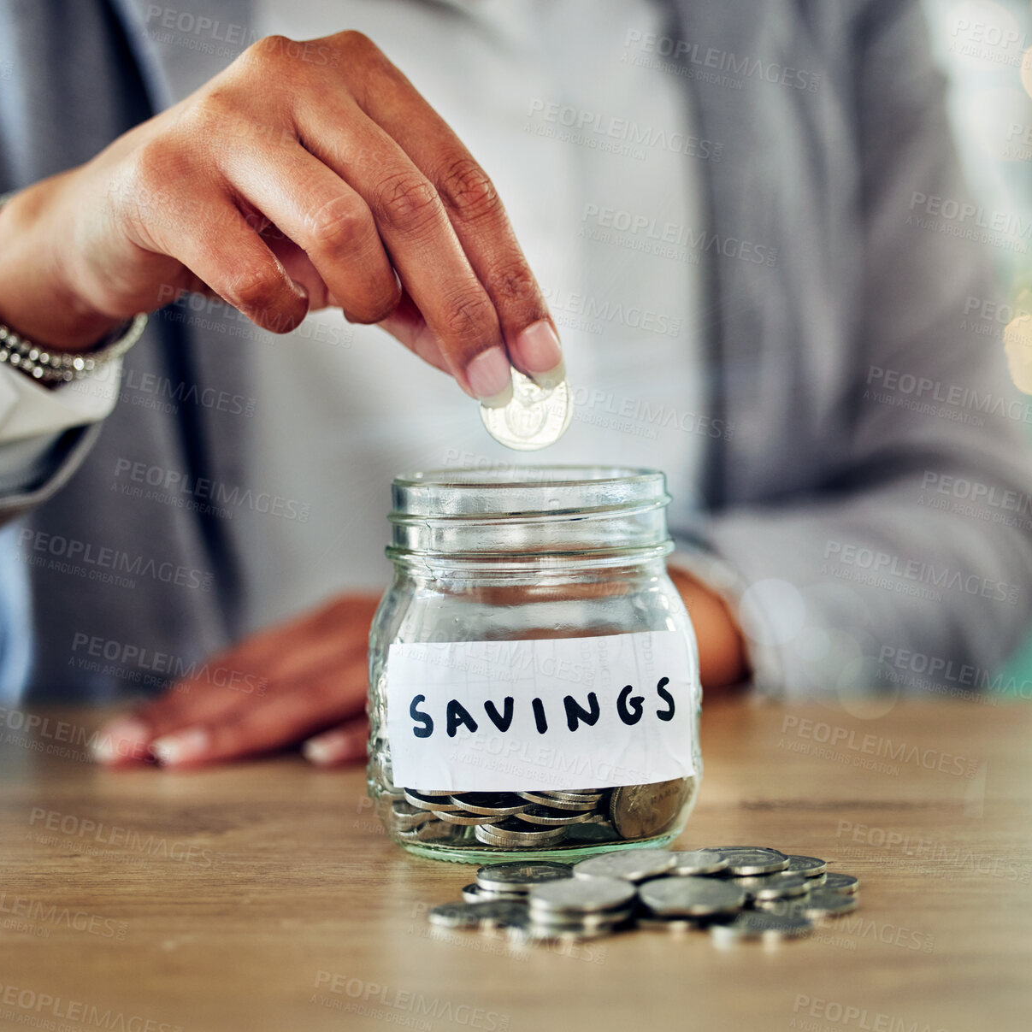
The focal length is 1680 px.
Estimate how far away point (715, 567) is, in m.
0.661
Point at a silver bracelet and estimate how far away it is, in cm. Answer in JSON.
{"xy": [13, 339], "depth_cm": 49.8}
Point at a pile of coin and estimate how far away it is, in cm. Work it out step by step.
Location: (654, 896)
Edge pixels: (433, 909), (858, 883)
Size in the image = sqrt((858 - 433)**2 + (909 - 883)**2) = 426 px
True size ~ 9.1 cm
Distance = focal length * true size / size in the image = 1680 * 9.1 / 426 = 35.9 cm
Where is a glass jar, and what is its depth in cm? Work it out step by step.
Location: (533, 667)
Edge pixels: (533, 468), (533, 857)
Size in the image = 857 - 468 = 389 px
True size ~ 9.1 cm
Distance = focal length * true size / size in the image = 1680 * 9.1 / 389 = 39.3 cm
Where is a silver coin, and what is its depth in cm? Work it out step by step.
Location: (626, 863)
Edge pixels: (574, 868), (673, 861)
Size in the image = sqrt((673 - 574)**2 + (868 - 861)**2) = 99 px
True size ~ 2.2 cm
Distance = focal length * true size / size in the image = 1680 * 2.2 / 99 = 37.3 cm
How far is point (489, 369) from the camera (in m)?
0.426
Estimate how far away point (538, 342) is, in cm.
42.4
